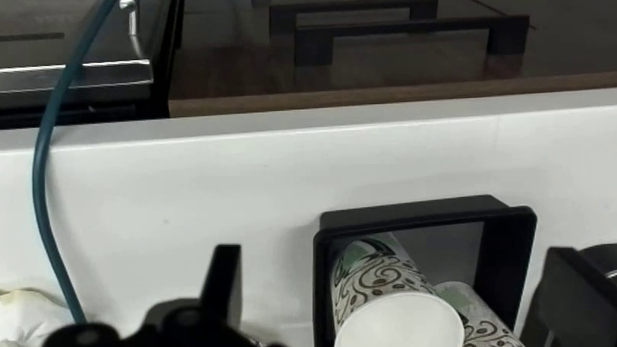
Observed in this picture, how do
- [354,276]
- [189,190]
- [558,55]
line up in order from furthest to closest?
[558,55]
[189,190]
[354,276]

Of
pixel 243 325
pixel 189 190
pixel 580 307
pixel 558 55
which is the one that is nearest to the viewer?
pixel 580 307

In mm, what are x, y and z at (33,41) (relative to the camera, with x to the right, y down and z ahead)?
(-222, -106, 447)

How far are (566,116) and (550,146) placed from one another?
26 millimetres

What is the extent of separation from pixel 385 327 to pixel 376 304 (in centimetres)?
2.3

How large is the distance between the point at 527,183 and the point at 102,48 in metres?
0.360

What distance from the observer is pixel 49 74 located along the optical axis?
0.402m

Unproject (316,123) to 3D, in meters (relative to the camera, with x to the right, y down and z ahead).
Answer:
(0.005, -0.037, 0.422)

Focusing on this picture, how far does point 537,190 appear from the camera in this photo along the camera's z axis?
480 millimetres

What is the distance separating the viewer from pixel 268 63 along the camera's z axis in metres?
0.515

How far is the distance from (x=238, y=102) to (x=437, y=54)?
20.9cm

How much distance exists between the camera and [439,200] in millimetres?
460

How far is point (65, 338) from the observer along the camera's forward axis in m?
0.103

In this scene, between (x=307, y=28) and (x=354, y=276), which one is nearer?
(x=354, y=276)

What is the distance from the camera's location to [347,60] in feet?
1.715

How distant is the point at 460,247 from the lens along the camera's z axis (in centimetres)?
49.2

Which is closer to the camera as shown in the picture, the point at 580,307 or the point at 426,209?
the point at 580,307

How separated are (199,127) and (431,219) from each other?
7.41 inches

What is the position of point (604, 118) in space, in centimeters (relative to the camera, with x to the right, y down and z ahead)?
(23.5, -4.3, 45.8)

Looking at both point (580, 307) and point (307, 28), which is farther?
point (307, 28)

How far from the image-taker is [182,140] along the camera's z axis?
1.323 feet

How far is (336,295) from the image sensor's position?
39.6cm

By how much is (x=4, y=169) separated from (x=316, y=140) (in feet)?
0.736
